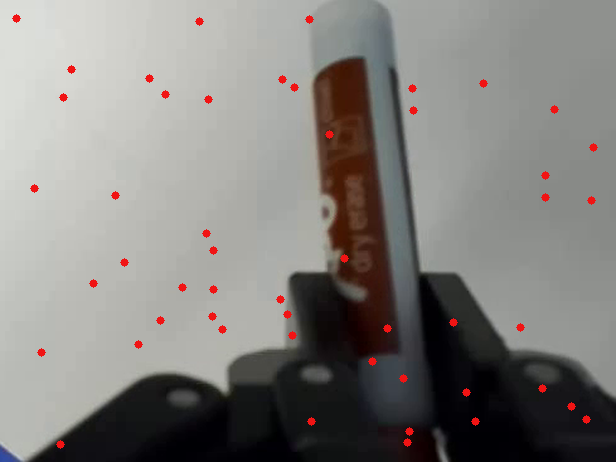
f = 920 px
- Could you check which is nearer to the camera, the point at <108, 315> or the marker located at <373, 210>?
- the marker located at <373, 210>
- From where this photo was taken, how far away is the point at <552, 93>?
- 345 millimetres
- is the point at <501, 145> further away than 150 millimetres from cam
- yes
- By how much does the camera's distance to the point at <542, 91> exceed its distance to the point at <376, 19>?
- 160 millimetres
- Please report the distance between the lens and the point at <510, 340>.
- 366 millimetres
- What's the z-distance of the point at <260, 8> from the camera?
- 336 millimetres
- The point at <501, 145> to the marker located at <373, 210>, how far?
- 195 millimetres
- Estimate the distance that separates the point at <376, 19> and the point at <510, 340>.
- 210 millimetres
